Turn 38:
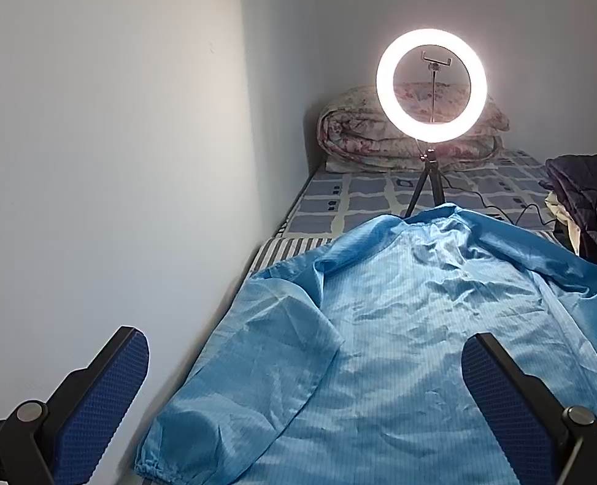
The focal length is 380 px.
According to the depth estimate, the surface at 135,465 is 35.6 cm from the camera.
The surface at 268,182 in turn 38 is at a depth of 93.6 cm.
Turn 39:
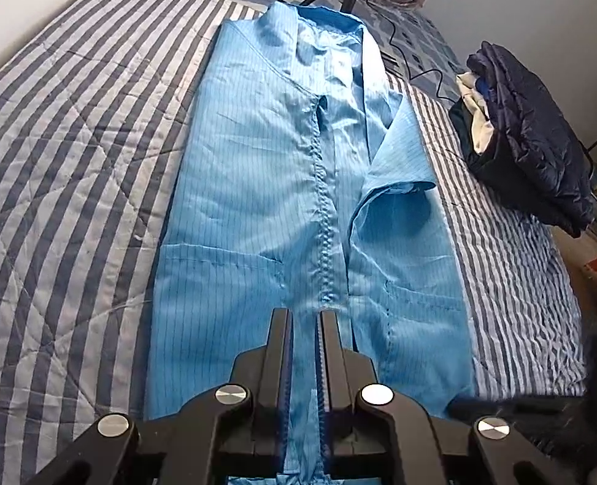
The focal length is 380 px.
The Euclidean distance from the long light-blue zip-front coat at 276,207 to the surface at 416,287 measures 16.1 cm.
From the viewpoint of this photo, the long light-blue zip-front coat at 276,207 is 33.1 cm away.
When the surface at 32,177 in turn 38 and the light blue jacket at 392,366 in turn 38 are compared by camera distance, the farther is the light blue jacket at 392,366 in turn 38.
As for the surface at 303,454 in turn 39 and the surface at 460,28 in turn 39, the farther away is the surface at 460,28 in turn 39.
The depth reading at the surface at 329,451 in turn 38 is 37.3 cm.
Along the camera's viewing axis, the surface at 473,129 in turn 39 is 61.4 cm out.
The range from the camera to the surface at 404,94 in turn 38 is 79.9 cm.
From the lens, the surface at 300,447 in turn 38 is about 37.7 cm away.
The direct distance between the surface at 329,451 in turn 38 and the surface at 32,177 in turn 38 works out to 40.5 cm.
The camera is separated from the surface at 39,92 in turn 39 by 27.0 cm.
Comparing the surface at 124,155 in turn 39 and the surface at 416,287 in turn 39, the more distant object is the surface at 416,287 in turn 39.
